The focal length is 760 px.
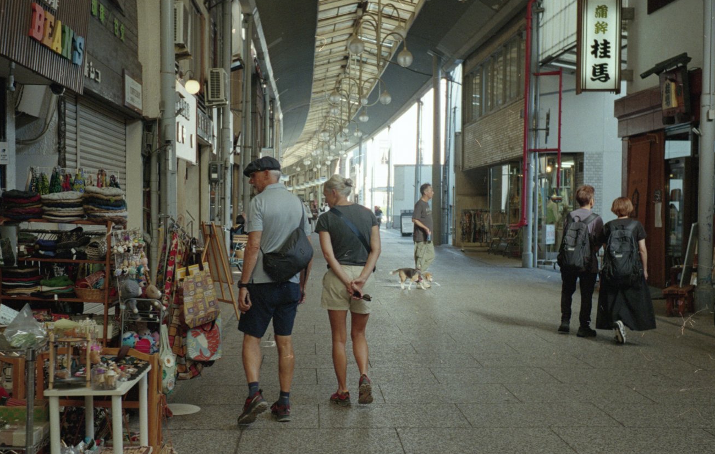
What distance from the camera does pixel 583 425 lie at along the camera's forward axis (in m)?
5.00

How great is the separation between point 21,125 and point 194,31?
8.44 m

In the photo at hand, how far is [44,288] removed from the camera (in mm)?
5627

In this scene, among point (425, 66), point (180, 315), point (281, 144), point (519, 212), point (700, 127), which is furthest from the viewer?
point (281, 144)

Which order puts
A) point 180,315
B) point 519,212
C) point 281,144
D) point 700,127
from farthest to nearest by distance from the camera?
1. point 281,144
2. point 519,212
3. point 700,127
4. point 180,315

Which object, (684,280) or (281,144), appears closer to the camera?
(684,280)

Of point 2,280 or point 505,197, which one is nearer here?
point 2,280

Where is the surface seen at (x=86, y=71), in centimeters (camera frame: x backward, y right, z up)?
(-783, -282, 161)

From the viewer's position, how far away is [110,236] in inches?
217

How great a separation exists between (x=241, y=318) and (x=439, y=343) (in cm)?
353

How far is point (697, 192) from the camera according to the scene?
12319 millimetres

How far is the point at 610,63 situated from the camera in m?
14.0

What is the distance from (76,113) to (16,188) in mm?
2284

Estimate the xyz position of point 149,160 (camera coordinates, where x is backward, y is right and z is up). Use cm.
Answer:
(-1185, -326, 104)

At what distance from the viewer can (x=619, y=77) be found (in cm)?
1406

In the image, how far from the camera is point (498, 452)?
441 centimetres

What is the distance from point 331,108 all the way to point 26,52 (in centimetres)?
4159

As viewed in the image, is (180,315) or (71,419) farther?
(180,315)

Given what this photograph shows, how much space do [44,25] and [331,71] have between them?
35483 millimetres

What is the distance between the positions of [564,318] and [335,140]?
3656 cm

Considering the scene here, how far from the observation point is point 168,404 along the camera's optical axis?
5.39 meters

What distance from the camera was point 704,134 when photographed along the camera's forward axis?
33.1ft

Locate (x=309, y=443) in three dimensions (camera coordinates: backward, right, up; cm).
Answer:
(-453, -29, -130)
